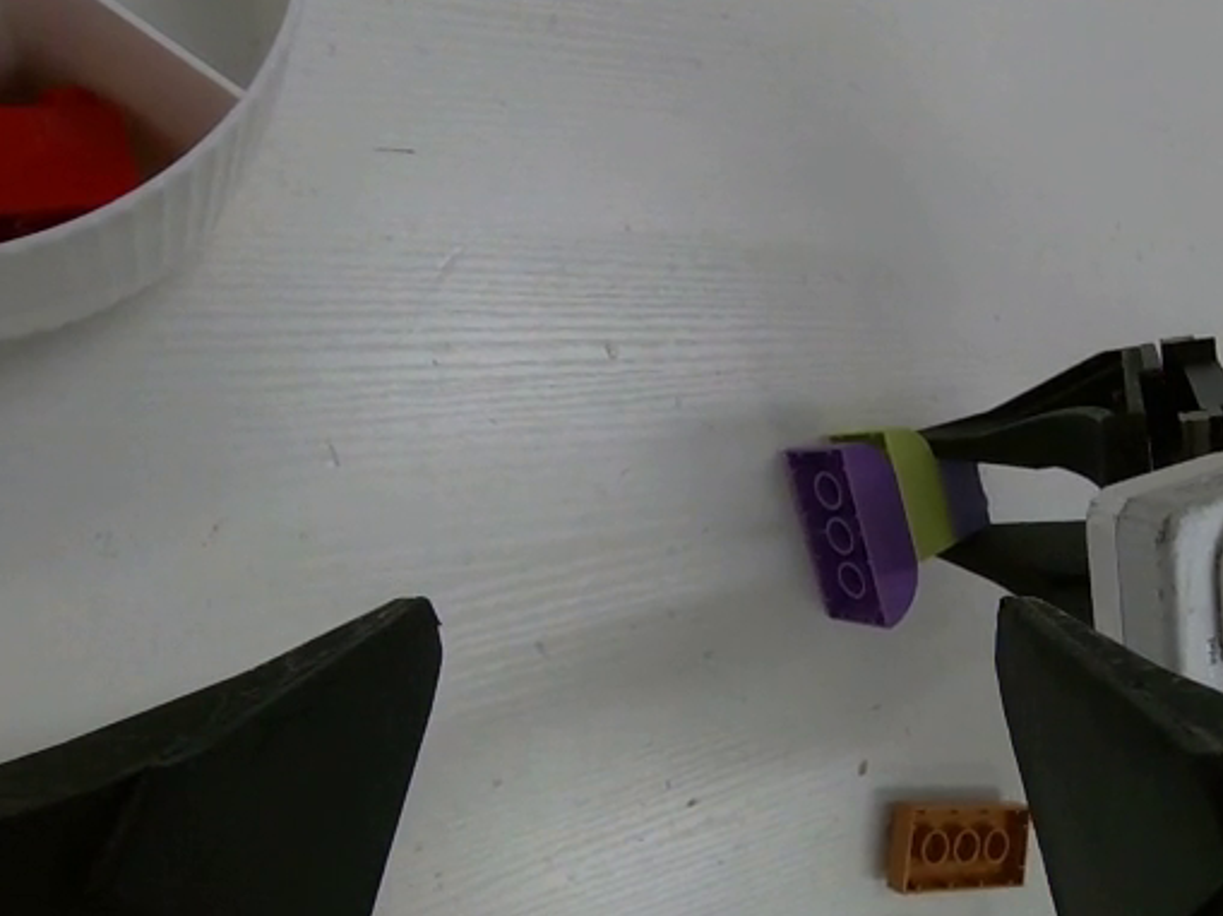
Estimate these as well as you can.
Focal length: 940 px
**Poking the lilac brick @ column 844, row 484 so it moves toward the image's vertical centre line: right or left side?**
Right.

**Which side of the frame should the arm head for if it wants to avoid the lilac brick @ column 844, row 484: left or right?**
Left.

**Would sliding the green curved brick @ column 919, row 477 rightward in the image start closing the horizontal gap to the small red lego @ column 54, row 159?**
No.

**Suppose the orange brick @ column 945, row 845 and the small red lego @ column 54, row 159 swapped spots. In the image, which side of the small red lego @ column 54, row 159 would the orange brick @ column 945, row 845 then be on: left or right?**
Left.

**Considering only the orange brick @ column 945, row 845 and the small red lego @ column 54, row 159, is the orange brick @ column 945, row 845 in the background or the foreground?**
The background.

